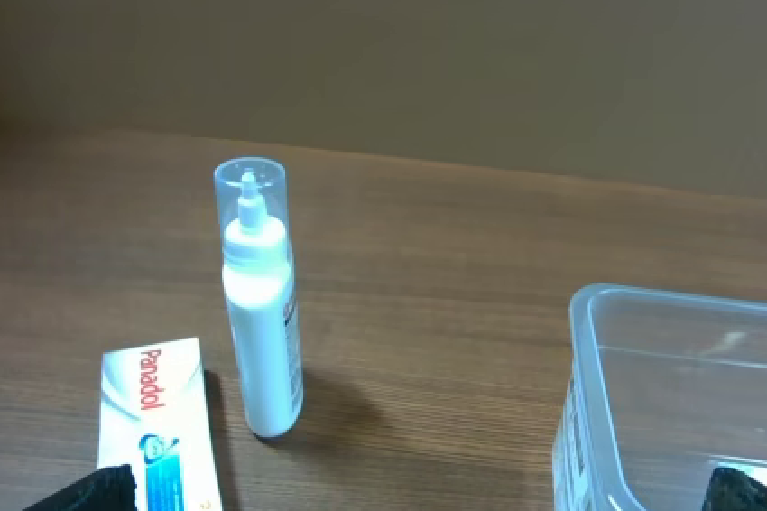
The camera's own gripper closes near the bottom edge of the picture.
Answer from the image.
| gripper translation to the bottle at (x=248, y=177) | Left 2.8 inches / up 0.3 inches / forward 6.5 inches |
| jaw tip to the white box at (x=156, y=421) distance | 8.8 inches |
